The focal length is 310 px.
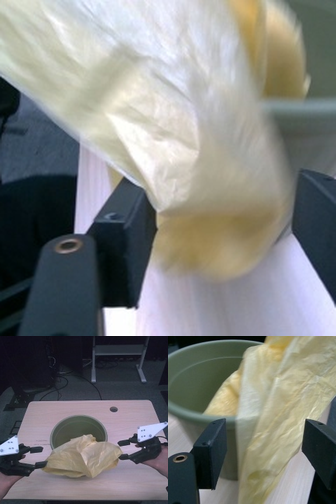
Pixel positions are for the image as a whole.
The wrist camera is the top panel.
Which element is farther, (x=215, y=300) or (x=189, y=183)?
(x=215, y=300)

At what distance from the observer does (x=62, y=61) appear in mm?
98

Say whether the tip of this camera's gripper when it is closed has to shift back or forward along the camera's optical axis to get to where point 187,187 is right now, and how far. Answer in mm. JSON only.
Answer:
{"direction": "back", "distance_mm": 21}

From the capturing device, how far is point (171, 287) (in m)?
0.276

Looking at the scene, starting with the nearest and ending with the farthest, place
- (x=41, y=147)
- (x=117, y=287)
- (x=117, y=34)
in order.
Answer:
(x=117, y=287) → (x=117, y=34) → (x=41, y=147)

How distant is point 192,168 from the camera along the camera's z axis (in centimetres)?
9.0

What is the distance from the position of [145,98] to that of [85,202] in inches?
10.46

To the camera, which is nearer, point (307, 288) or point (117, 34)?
point (117, 34)

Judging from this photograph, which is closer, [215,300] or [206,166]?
[206,166]

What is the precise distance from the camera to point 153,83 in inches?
3.71

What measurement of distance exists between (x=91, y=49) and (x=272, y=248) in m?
0.261

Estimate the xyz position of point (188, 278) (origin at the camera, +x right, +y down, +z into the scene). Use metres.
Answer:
(0.019, 0.102, 0.281)

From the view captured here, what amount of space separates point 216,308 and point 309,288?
0.288ft

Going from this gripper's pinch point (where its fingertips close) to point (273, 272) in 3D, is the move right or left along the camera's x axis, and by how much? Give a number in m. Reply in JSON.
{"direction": "right", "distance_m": 0.080}

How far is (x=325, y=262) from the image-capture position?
0.077 meters

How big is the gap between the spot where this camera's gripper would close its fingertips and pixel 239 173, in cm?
2.0

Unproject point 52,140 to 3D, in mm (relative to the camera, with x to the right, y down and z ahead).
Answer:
(-484, -116, 1336)

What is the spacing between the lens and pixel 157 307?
10.49 inches

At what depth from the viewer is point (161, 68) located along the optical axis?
9.4 centimetres

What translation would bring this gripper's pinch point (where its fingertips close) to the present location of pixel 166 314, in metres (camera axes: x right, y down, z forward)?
(-0.020, 0.119, 0.151)

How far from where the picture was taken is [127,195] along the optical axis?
0.085 m

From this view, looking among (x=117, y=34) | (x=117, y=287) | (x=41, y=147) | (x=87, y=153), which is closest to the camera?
(x=117, y=287)

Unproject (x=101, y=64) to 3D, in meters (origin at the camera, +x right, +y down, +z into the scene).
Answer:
(-0.020, -0.032, 0.097)

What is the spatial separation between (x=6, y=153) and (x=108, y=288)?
1387 millimetres

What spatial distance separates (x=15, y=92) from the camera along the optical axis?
1.518 ft

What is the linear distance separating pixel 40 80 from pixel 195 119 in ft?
0.167

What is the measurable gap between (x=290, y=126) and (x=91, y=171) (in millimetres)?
266
